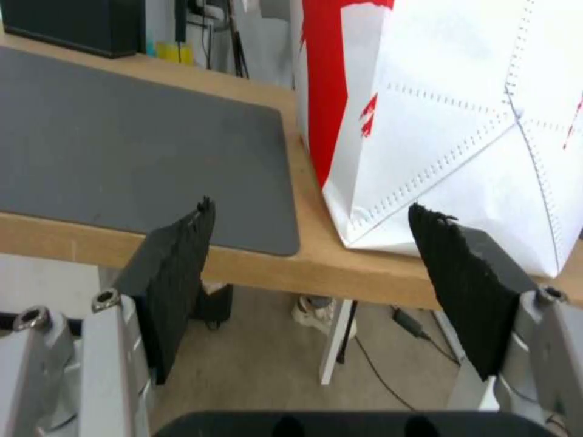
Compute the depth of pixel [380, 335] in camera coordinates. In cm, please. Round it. 133 centimetres.
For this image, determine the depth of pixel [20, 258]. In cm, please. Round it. 20 centimetres.
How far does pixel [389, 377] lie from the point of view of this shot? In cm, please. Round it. 117 centimetres.
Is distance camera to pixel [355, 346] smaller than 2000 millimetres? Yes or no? Yes.
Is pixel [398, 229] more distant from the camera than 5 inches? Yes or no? Yes.
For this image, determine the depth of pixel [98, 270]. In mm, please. 211 millimetres.
